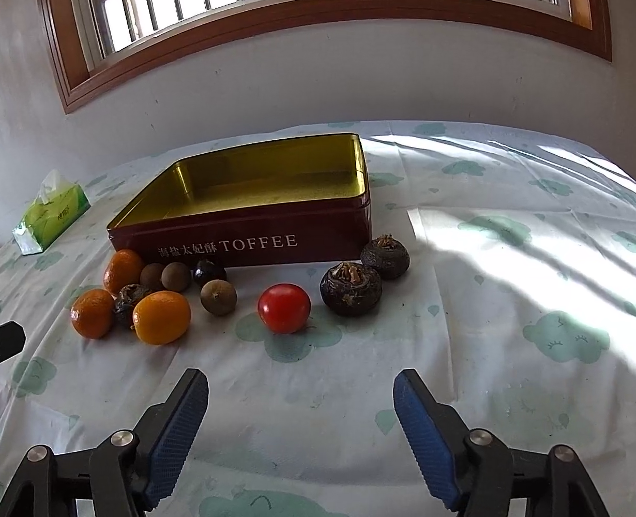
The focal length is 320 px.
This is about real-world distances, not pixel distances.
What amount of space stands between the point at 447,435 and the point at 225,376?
13.3 cm

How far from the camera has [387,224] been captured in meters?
0.272

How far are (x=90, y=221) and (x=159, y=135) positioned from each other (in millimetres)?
446

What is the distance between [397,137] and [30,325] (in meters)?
0.562

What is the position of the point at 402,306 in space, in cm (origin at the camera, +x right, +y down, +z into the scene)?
(5.3, 3.0, 19.5)

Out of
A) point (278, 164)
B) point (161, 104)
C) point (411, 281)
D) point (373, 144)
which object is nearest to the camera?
point (411, 281)

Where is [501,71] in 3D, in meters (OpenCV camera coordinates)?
(0.408, -0.424, 0.530)

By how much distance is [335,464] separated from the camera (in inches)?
4.78

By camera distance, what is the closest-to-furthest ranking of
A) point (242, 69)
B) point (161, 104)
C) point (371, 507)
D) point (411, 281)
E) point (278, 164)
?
point (371, 507) → point (411, 281) → point (278, 164) → point (242, 69) → point (161, 104)

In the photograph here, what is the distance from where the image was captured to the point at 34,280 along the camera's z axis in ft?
0.985

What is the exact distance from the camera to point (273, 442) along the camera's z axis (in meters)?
0.133

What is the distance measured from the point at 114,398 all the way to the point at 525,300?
10.96 inches

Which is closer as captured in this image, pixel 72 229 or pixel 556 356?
pixel 556 356

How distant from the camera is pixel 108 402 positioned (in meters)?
0.155

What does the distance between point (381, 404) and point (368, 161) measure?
32.7 centimetres

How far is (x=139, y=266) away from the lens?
0.768 feet

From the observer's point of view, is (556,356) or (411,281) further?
(411,281)

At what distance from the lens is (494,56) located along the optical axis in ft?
1.687

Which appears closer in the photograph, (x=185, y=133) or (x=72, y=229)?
(x=72, y=229)

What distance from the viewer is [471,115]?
0.610 metres

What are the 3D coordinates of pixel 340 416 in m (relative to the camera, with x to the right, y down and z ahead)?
(0.012, 0.077, 0.141)

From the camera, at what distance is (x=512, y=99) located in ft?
1.842

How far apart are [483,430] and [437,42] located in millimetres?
719
